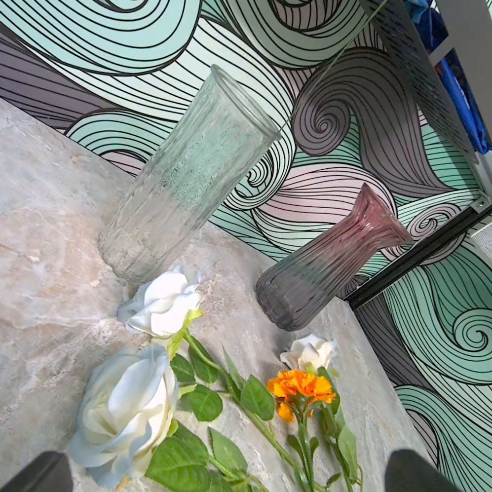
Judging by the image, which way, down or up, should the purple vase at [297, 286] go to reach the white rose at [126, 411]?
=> Down.
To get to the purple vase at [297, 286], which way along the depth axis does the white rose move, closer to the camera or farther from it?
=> Farther.
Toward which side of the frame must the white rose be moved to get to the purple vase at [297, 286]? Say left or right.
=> Right.
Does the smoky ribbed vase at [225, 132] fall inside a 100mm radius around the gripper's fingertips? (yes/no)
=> No.
